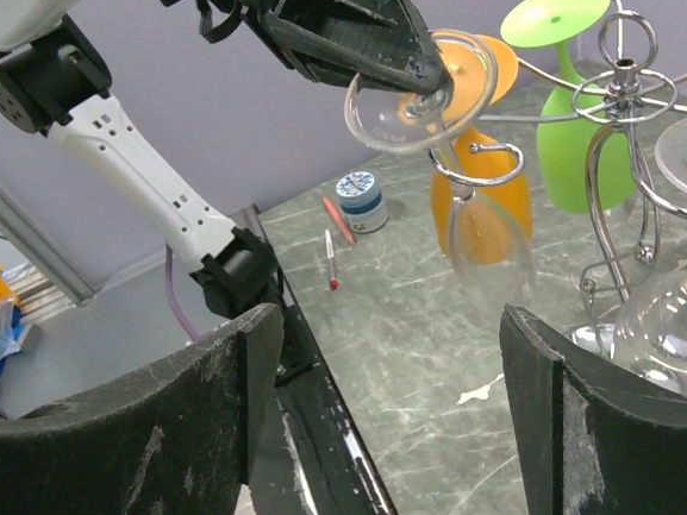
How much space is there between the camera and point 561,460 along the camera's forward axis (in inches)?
3.40

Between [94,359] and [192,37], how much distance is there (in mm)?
465

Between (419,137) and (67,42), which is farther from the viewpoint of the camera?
(67,42)

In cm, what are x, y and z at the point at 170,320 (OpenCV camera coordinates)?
(-24.2, 8.9, 77.0)

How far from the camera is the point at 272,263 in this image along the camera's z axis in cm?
62.2

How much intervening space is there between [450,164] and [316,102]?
650 mm

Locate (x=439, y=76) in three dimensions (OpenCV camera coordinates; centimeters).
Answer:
(4.2, -7.9, 22.0)

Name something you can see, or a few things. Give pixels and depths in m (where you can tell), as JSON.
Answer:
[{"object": "wine glass rack", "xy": [624, 87]}, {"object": "curled chrome hooks", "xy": [476, 164], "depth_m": 0.257}]

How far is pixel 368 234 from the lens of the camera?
0.77 meters

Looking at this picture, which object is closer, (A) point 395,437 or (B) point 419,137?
(B) point 419,137

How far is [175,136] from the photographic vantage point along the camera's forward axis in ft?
2.66

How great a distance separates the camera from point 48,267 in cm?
83.0

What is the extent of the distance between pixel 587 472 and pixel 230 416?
0.07 meters

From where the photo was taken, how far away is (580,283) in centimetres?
57.8

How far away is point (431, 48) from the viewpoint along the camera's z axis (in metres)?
0.22

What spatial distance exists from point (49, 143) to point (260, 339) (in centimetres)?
74.7

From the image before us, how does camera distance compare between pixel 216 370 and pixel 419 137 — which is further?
pixel 419 137

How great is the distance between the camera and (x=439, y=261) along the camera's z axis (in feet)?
2.25
